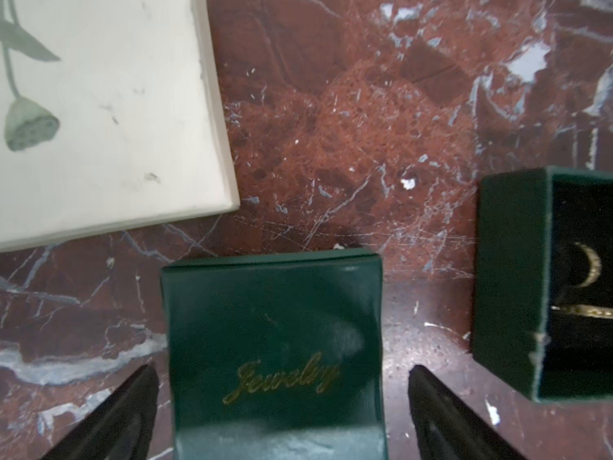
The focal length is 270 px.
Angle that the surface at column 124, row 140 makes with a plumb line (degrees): 89
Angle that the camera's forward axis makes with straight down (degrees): 8
